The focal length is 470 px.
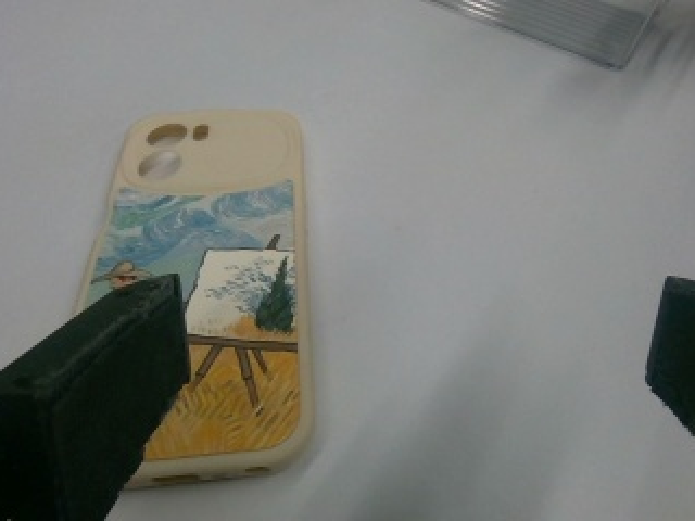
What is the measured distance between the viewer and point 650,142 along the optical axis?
257mm

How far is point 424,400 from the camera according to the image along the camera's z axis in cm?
16.6

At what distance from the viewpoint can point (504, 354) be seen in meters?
0.177

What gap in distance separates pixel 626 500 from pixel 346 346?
0.106 m

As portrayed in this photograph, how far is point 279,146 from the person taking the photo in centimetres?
23.2

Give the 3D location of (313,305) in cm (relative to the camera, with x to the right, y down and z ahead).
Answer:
(-1.3, 1.8, 18.8)

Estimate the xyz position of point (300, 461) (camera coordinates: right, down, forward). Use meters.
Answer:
(-0.015, 0.065, 0.153)

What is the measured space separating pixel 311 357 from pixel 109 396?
4.32 inches

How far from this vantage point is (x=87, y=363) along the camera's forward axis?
0.064 metres

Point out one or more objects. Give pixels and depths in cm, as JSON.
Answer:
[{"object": "case", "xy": [209, 294], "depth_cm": 17.8}]

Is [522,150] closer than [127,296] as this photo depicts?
No

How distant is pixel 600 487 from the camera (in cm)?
14.9

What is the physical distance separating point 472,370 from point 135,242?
140mm

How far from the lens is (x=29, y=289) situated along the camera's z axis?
18.9 cm

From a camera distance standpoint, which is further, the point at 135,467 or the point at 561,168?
the point at 561,168

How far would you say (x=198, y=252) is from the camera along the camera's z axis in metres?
0.190

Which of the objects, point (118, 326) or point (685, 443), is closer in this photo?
point (118, 326)

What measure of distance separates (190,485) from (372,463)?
0.188 ft
